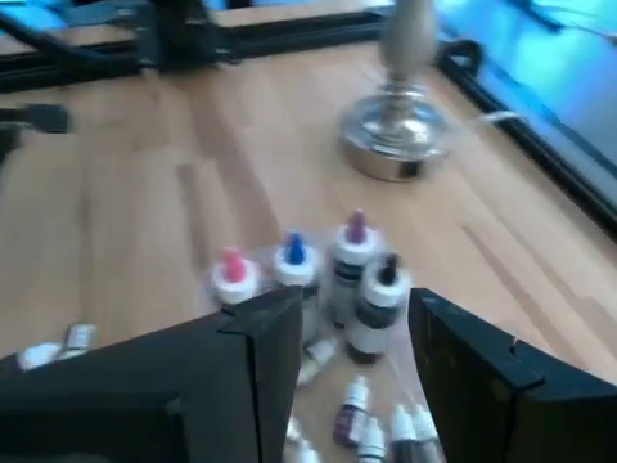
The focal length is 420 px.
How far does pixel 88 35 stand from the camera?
65.6cm

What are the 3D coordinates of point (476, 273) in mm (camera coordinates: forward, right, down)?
(386, 157, 39)

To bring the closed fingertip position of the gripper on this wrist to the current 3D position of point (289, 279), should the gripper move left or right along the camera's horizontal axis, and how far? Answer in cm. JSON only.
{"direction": "left", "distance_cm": 2.6}

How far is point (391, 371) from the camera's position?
32.5cm

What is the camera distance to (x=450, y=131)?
1.724ft

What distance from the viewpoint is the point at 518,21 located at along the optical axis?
273.9 cm

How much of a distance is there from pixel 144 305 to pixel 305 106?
0.336 m

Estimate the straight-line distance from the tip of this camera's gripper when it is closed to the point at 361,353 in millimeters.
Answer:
234

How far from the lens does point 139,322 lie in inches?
13.84

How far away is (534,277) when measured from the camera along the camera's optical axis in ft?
1.257

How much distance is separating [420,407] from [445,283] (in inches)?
4.62

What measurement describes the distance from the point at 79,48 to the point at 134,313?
424 mm

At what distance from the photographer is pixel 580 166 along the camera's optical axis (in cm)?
45.7

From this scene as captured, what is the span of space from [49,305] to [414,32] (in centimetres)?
40.2

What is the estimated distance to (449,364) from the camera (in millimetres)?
80

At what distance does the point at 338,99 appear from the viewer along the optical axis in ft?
1.878

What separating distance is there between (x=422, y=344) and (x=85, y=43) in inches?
28.35

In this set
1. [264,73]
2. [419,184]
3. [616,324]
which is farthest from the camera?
[264,73]

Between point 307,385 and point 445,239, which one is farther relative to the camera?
point 445,239

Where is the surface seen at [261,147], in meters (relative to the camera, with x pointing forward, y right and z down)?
(0.504, -0.056, -0.101)

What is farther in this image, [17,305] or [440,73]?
[440,73]

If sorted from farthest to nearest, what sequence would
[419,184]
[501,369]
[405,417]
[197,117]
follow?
[197,117]
[419,184]
[405,417]
[501,369]

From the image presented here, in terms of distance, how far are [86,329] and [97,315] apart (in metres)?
0.024

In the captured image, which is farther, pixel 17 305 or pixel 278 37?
pixel 278 37

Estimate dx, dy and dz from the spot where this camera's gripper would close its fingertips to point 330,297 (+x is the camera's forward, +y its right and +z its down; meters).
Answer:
(0.220, 0.004, 0.033)

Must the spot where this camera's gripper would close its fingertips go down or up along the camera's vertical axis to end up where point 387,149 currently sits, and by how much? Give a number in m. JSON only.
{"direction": "up", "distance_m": 0.107}

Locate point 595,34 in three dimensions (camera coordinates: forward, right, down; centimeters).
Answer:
(260.7, 184.8, -127.0)
